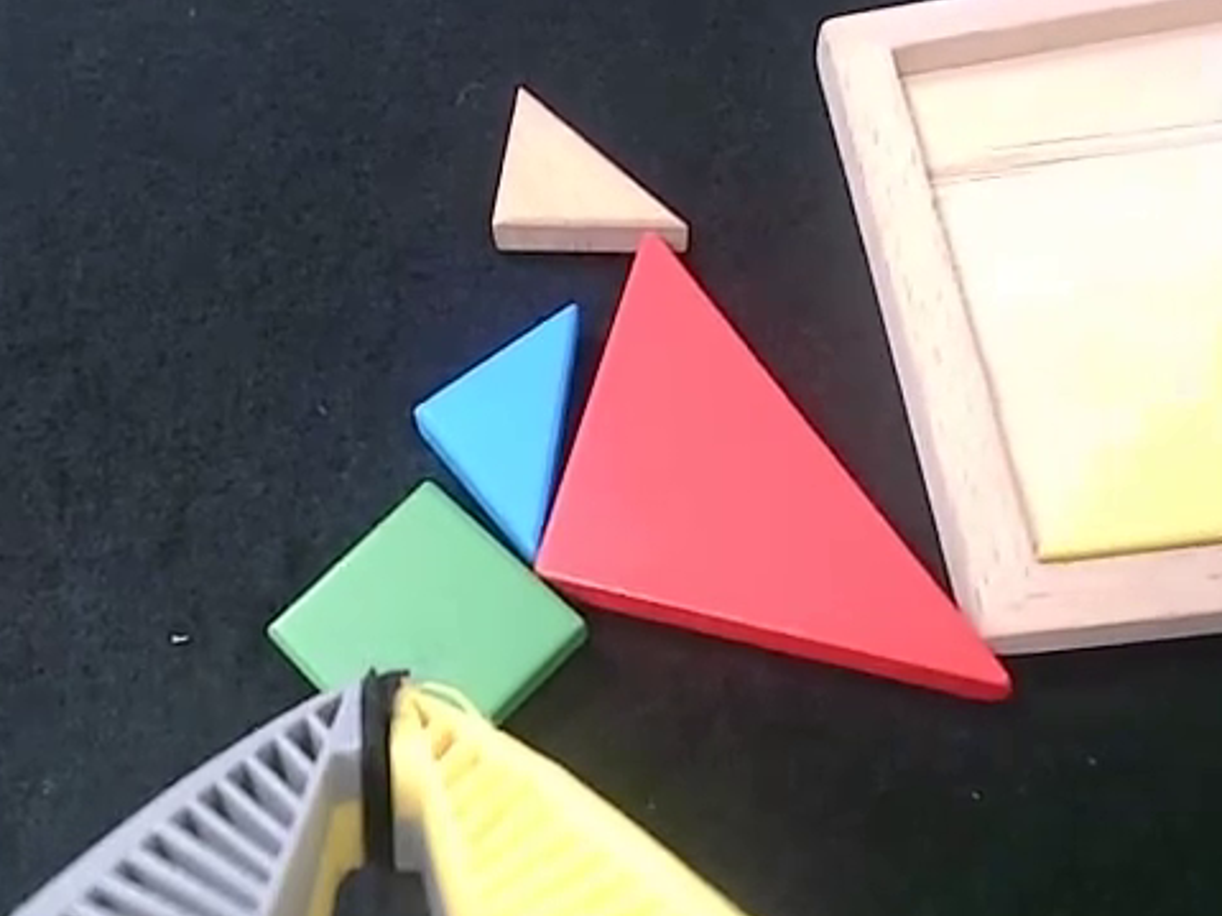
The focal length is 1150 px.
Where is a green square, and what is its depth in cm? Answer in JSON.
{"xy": [429, 600], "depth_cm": 16.9}
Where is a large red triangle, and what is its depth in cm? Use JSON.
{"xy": [707, 514], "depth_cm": 16.7}
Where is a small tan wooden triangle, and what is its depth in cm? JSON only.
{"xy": [567, 200], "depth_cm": 19.7}
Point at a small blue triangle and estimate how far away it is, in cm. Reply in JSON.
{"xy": [493, 424], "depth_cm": 17.9}
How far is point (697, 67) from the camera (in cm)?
21.1
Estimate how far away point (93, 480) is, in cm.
20.0
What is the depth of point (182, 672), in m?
0.18
